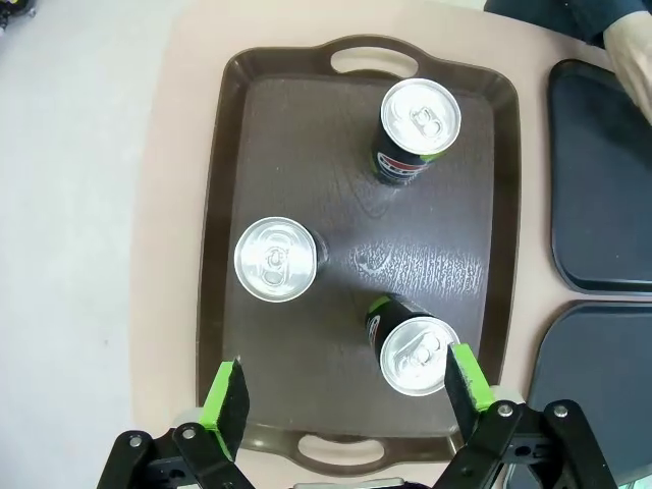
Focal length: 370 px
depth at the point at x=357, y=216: 33 centimeters.
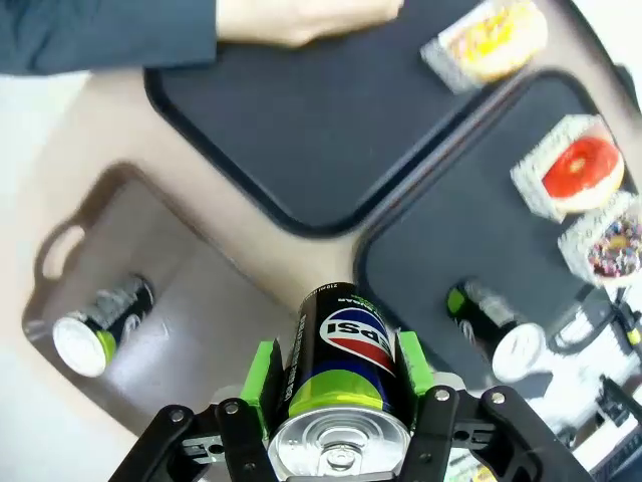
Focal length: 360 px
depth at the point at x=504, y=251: 36 centimeters.
